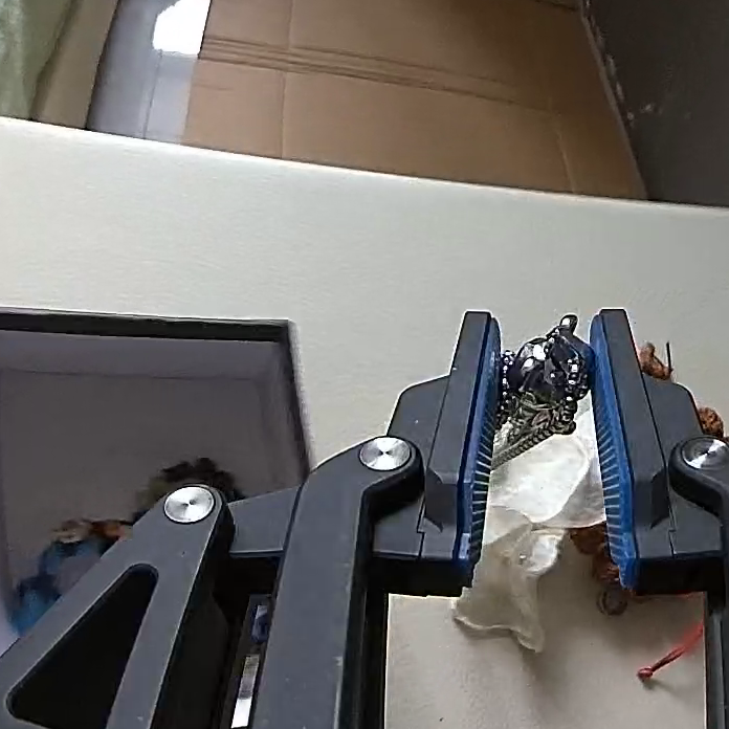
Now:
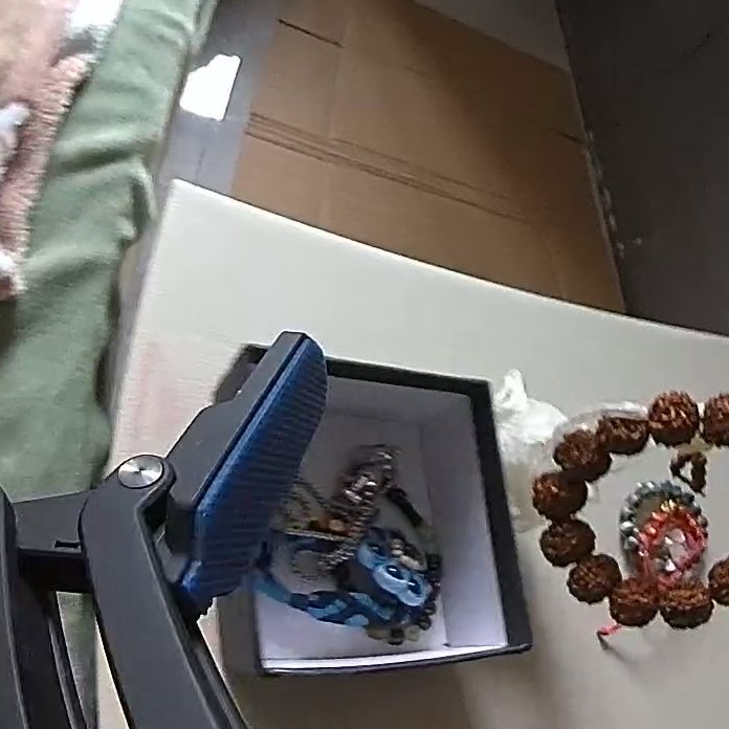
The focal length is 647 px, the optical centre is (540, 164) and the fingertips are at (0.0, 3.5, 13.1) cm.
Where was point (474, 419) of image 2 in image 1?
[285, 369]
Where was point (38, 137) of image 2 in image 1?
out of view
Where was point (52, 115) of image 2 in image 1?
out of view
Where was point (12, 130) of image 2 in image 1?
out of view
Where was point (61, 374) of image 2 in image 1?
out of view
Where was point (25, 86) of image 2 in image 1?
out of view
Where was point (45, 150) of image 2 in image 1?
out of view
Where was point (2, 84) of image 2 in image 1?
out of view
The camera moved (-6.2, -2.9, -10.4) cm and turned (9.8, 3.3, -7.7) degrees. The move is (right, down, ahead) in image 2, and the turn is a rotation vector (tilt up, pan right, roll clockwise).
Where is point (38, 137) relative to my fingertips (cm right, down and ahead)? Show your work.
Same point in image 1: out of view, so can't triangulate
Estimated depth ≈ 22.3 cm
Right of the camera ≈ -22.3 cm
Down from the camera ≈ -1.2 cm
From the fingertips = (right, down, depth) − fingertips = (-22.3, -1.2, 22.3) − (0.0, 3.5, 13.1) = (-22.3, -4.7, 9.2) cm
Would the fingertips close on that exact spot? no
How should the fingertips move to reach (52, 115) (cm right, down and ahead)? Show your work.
Same point in image 1: out of view, so can't triangulate
Estimated depth ≈ 23.4 cm
Right of the camera ≈ -22.4 cm
Down from the camera ≈ -2.2 cm
From the fingertips = (right, down, depth) − fingertips = (-22.4, -2.2, 23.4) − (0.0, 3.5, 13.1) = (-22.4, -5.7, 10.3) cm
Would the fingertips close on that exact spot? no
